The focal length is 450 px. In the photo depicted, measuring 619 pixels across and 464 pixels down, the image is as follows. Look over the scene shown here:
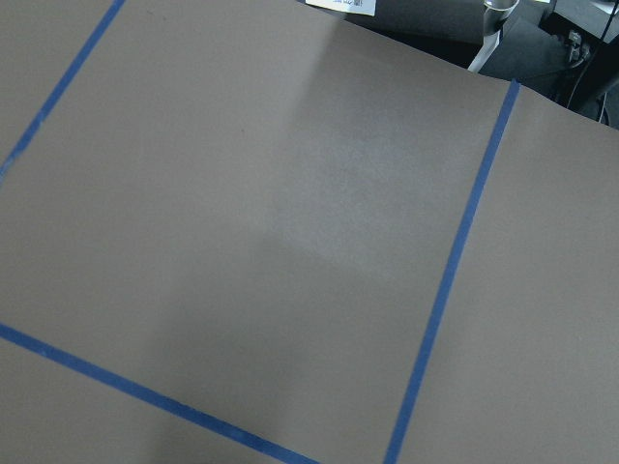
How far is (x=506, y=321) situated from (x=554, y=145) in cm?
18.8

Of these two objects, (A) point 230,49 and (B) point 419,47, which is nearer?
(A) point 230,49

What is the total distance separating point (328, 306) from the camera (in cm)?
38.8

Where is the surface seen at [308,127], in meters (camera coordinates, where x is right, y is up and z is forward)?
(-0.003, 0.100, 0.433)

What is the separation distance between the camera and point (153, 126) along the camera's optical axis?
0.421 metres

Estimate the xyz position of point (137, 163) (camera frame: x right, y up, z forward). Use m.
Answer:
(-0.158, 0.061, 0.410)

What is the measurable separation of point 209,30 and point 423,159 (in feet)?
0.824

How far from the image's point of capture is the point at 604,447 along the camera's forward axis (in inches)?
14.73

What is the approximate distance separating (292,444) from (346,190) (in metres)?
0.222

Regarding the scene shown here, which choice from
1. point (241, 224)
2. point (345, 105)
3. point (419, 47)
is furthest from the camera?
point (419, 47)

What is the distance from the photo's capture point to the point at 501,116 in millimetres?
453

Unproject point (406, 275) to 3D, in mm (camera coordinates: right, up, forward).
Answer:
(86, -41, 401)

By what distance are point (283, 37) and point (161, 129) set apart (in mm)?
157

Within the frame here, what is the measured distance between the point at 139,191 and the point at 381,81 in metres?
0.259

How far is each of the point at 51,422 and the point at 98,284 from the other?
111 mm

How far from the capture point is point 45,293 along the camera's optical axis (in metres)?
0.373

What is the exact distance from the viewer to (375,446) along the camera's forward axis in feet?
1.185

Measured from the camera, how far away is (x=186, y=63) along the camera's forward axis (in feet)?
1.448

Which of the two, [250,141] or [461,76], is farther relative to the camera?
[461,76]

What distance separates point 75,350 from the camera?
36.3cm

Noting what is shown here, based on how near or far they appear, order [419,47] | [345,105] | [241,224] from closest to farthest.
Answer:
[241,224] < [345,105] < [419,47]

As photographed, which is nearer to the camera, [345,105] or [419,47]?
[345,105]

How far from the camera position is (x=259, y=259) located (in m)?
0.395
